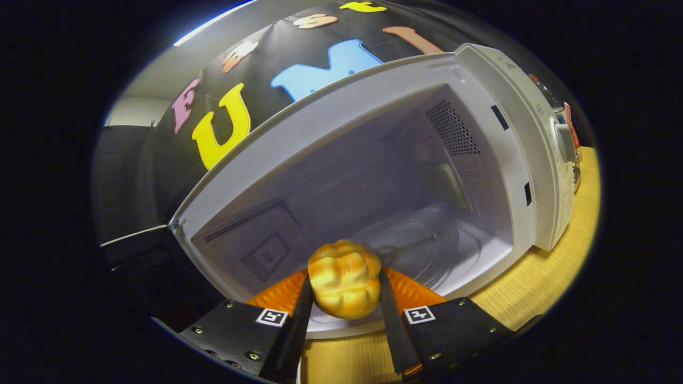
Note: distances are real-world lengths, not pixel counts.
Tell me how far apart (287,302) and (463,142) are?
0.597 feet

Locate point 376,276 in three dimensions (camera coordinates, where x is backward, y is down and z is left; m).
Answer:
(-0.115, 0.065, -0.022)

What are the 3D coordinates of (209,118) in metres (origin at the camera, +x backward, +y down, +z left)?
(-0.439, -0.353, 0.519)

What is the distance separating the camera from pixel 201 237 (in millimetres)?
119

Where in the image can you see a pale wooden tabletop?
(543, 283)

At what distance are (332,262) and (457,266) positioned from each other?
0.130 metres

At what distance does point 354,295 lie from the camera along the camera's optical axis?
0.319 feet

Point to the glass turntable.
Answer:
(421,240)

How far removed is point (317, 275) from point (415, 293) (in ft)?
0.222

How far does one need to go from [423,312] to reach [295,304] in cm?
6.8

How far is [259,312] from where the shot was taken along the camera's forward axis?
5.8 cm

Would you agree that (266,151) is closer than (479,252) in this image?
Yes

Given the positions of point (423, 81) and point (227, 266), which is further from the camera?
point (227, 266)

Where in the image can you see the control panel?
(560, 154)

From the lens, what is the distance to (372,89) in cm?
8.1

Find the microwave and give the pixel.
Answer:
(373,176)

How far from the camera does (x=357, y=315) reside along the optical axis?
0.094 m

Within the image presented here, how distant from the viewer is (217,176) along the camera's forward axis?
9.6 cm

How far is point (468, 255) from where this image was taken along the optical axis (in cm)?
14.2

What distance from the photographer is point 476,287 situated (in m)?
0.115

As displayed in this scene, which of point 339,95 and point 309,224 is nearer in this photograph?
point 339,95
